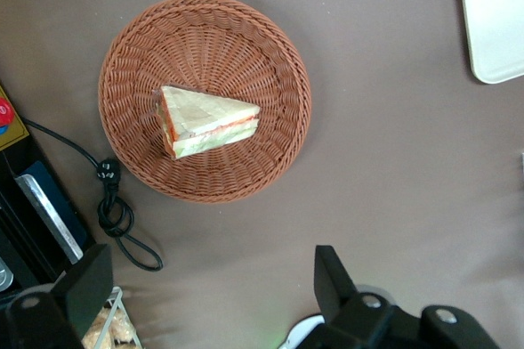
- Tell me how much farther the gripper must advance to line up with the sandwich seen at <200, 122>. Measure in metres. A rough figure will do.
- 0.29 metres.
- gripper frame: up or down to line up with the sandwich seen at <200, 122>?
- Up.
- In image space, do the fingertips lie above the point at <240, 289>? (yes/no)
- Yes.
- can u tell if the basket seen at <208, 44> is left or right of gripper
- Left.
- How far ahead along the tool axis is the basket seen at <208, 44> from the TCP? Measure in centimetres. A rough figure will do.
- 36 centimetres.
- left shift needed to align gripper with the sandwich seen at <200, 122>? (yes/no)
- Yes.
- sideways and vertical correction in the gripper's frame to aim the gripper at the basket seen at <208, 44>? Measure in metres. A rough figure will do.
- Left: 0.03 metres, up: 0.13 metres.
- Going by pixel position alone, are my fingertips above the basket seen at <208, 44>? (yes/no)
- No.
